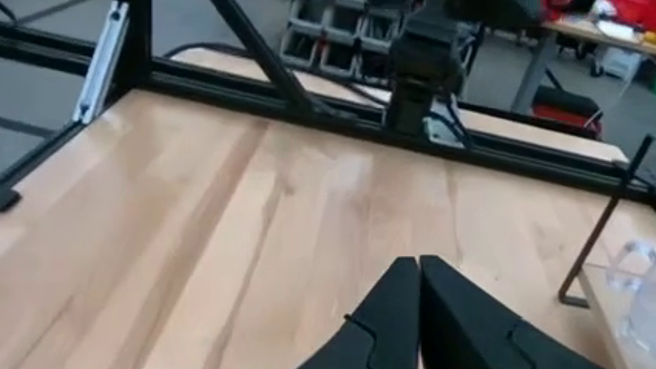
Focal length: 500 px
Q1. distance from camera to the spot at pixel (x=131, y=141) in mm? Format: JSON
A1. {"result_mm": 563}

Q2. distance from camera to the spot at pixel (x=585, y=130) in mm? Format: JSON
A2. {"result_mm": 842}

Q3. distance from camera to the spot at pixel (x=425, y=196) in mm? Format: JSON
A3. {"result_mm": 571}

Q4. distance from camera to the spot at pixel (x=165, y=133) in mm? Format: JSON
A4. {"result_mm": 587}

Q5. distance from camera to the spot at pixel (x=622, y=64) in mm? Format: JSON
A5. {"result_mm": 4103}

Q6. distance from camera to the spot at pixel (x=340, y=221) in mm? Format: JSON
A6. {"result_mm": 507}

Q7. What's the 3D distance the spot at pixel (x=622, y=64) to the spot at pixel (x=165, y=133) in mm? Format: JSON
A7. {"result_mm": 4559}

